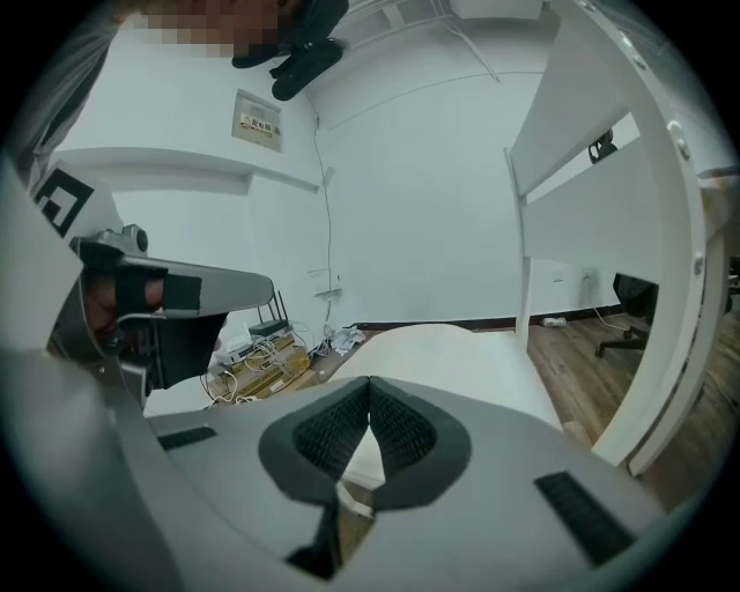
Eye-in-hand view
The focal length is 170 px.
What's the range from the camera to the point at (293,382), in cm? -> approx. 84 centimetres
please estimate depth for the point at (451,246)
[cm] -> approx. 114 centimetres
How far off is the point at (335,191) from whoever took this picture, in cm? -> approx. 143 centimetres
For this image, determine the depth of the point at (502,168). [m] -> approx. 0.84 metres
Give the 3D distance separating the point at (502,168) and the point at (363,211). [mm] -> approx. 1083 millimetres
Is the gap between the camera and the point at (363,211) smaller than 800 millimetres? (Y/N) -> N
